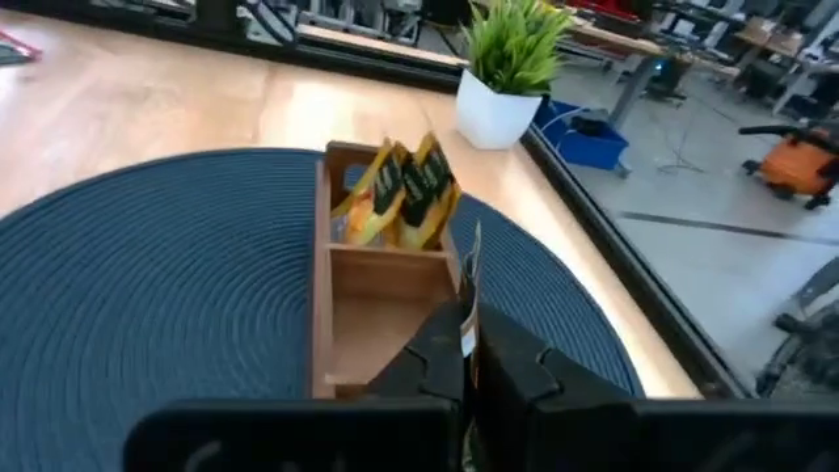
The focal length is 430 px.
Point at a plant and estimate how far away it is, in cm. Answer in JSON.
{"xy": [514, 34], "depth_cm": 40.1}
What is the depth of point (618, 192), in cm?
241.8
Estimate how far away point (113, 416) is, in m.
0.177
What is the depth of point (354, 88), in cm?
51.7
